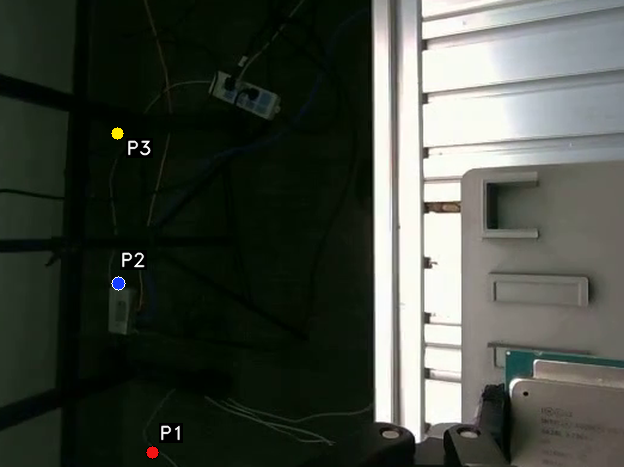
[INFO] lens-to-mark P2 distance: 5 feet.
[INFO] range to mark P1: 4 feet.
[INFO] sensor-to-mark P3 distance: 5 feet.
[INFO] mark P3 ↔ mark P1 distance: 3 feet.
